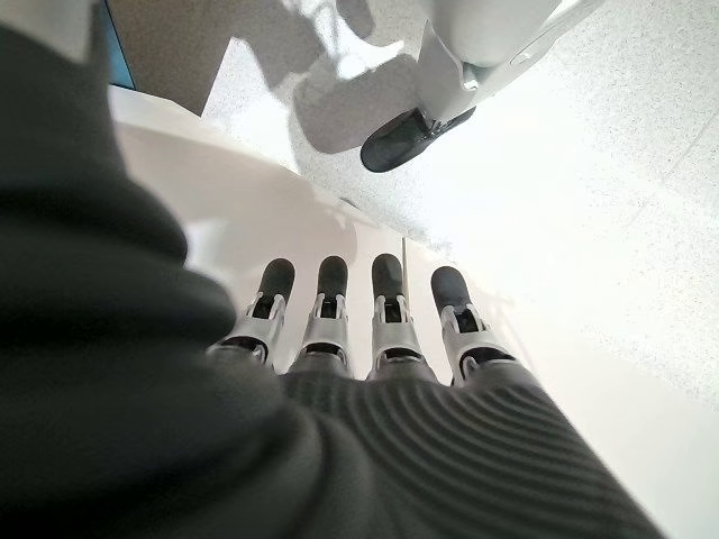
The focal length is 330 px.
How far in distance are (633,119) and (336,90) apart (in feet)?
1.400

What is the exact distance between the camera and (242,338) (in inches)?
3.83

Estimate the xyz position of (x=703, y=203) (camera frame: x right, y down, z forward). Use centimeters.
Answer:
(54.0, -9.6, 47.4)

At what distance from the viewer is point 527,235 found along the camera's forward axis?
52.7 centimetres

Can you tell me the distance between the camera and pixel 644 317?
51.9 centimetres

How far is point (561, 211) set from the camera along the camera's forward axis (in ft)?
1.678

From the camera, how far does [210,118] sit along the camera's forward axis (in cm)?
57.1

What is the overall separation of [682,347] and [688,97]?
1.206ft

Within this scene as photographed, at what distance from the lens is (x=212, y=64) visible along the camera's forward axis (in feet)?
1.806

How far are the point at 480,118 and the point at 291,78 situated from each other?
29.7 centimetres

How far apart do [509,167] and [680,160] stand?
0.756 ft

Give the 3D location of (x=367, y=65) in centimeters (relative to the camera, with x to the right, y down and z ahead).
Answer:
(5.7, -31.1, 51.3)

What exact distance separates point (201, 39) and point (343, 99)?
0.251m

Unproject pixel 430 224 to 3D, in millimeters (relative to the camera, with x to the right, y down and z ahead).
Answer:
(164, -76, 549)

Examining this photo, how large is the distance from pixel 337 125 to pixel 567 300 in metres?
0.461

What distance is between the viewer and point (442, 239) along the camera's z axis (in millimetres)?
552

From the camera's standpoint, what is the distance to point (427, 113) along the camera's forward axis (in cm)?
45.2

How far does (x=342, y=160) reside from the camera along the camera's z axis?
0.550 metres
